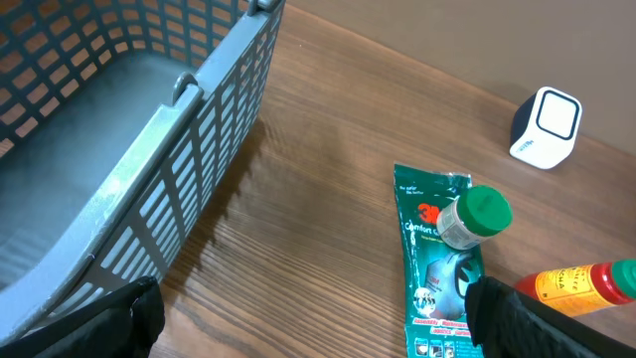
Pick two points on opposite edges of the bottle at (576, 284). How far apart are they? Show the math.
Physical span ≈ 5.0 cm
Endpoints: (574, 268), (581, 313)
Span in the image = √((581 - 574)² + (313 - 268)²) = 46 px
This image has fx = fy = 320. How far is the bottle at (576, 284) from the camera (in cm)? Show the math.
Distance from the camera = focal length · physical span / span in the image = 320 · 5.0 / 46 = 34.8 cm
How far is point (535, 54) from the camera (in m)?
0.602
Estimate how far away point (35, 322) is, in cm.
13.9
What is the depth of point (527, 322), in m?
0.072
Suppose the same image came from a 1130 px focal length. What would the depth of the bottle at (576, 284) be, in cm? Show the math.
Distance from the camera = focal length · physical span / span in the image = 1130 · 5.0 / 46 = 122.8 cm
